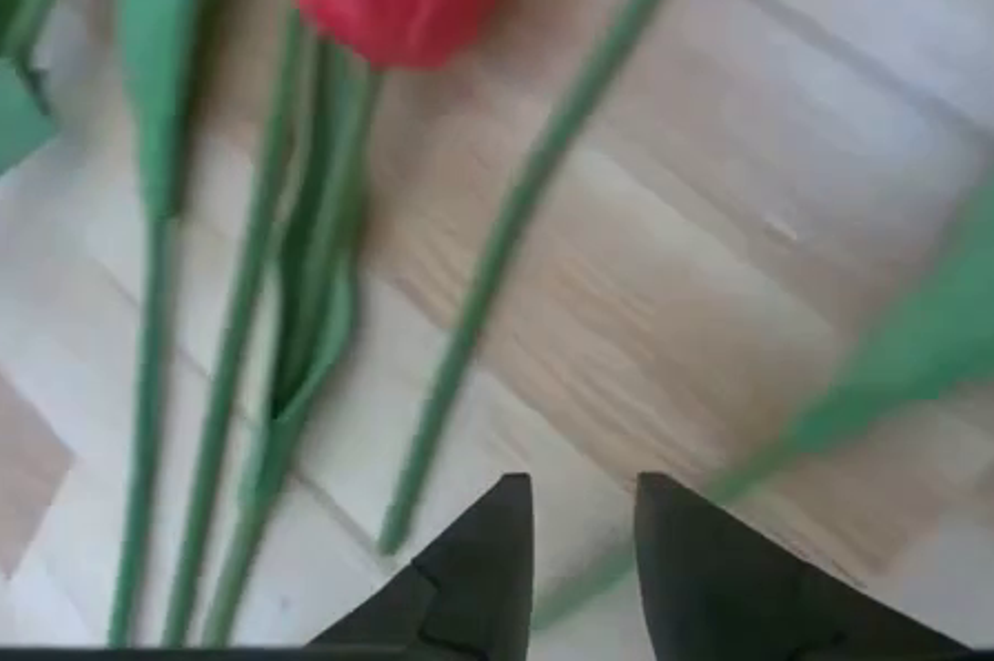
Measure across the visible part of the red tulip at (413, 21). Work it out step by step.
Physical size ≈ 2.8 cm
Endpoints: (311, 21), (484, 21)
Apparent size = 484 - 311 = 173 px
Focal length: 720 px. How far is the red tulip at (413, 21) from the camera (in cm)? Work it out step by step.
Distance = focal length × physical size / apparent size = 720 × 2.8 / 173 = 11.7 cm
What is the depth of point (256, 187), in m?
0.15
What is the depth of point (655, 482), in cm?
10.2
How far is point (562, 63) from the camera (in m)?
0.13
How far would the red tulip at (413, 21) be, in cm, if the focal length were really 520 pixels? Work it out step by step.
Distance = focal length × physical size / apparent size = 520 × 2.8 / 173 = 8.4 cm
